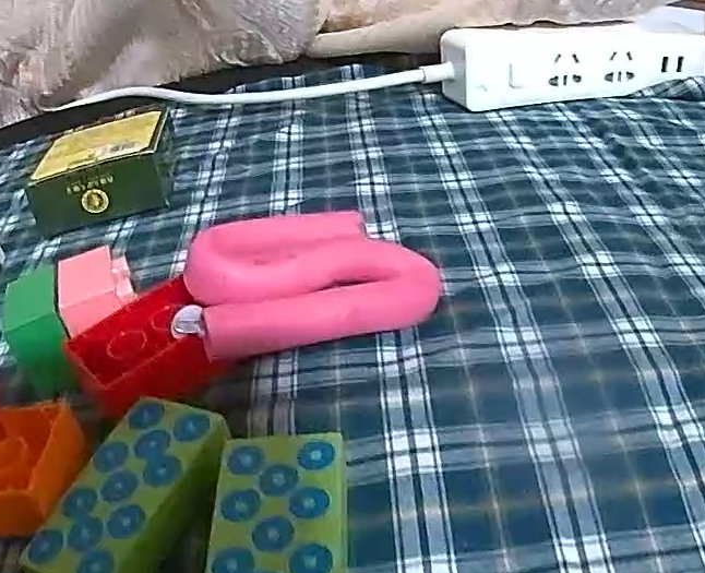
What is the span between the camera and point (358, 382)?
19.7 centimetres

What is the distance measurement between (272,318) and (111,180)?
0.501 ft

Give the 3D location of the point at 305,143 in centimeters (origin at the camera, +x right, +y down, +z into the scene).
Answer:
(-2.4, -7.7, 35.1)

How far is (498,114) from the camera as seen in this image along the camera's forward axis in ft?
1.212

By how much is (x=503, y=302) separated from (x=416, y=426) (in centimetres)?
6.3

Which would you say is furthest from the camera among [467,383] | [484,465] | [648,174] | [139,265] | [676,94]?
[676,94]

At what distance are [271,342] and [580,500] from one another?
0.093m

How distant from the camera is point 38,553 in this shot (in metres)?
0.141

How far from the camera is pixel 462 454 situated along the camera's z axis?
17.0 cm

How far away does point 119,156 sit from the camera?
292 mm

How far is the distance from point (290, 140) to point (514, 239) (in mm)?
151

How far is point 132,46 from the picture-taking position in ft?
1.469

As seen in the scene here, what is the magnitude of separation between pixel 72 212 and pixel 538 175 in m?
0.213

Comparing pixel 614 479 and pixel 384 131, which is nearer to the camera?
pixel 614 479

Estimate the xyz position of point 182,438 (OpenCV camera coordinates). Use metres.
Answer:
(-0.044, 0.038, 0.166)

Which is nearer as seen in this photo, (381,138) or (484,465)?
(484,465)

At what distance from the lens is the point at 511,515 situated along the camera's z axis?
6.05 inches

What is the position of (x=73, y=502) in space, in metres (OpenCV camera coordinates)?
(-0.071, 0.051, 0.152)

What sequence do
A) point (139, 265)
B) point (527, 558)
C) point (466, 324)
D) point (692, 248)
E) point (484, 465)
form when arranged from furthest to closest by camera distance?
1. point (139, 265)
2. point (692, 248)
3. point (466, 324)
4. point (484, 465)
5. point (527, 558)

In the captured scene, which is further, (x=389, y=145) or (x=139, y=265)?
(x=389, y=145)

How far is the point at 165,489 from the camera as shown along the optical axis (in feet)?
0.502

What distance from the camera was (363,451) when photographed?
174mm

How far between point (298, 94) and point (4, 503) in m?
0.287
